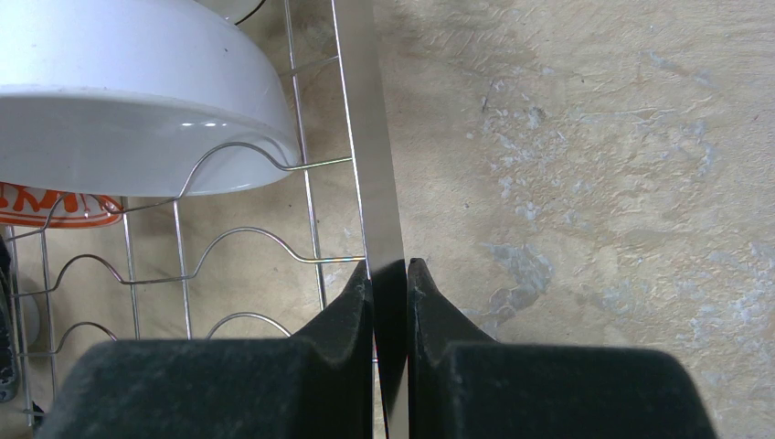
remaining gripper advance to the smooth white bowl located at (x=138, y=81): 1.0 centimeters
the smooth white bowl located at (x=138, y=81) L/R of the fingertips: left
